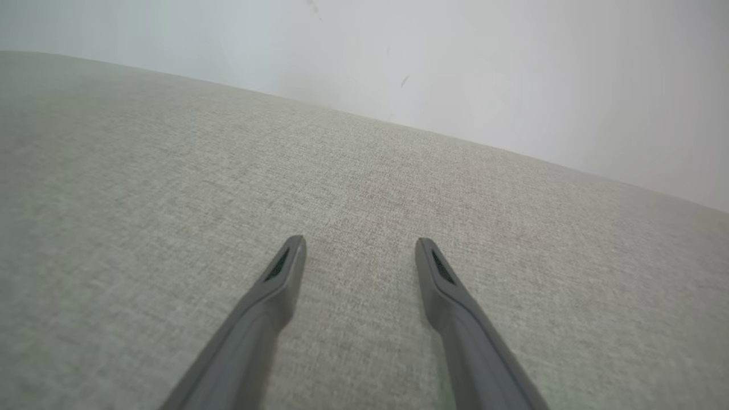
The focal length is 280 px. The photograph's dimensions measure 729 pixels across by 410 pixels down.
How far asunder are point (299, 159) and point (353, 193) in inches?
1.75

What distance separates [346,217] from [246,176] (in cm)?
5.9

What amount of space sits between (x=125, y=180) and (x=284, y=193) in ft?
0.244

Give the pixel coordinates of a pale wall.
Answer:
(455, 69)

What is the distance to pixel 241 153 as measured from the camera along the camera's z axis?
0.165 m

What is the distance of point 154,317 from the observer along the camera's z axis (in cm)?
8.1

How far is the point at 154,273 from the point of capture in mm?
93

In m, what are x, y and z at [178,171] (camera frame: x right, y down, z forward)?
(-0.094, -0.017, 0.141)

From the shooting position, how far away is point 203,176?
0.141m

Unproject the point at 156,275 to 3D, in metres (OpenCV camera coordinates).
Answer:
(-0.069, 0.024, 0.092)

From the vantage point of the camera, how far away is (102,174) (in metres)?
0.130

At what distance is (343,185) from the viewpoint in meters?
0.152

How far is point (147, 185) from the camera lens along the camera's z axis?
0.129 meters

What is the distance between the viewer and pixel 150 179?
0.133m
